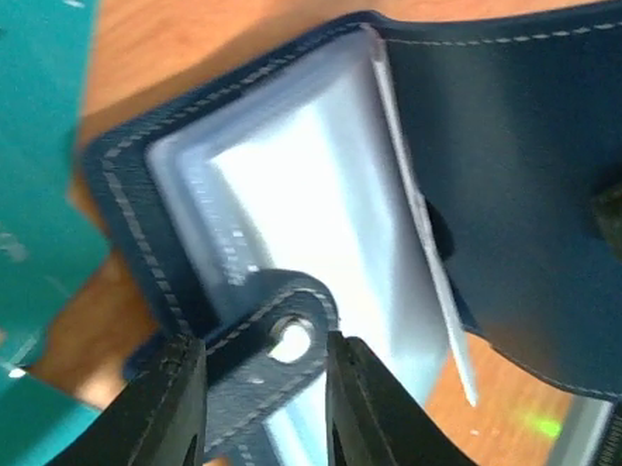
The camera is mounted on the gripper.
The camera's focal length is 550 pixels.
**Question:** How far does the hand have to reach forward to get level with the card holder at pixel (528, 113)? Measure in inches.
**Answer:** Approximately 0.8 inches.

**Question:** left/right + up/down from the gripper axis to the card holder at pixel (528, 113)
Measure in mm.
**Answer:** 46 millimetres right / 39 millimetres up.

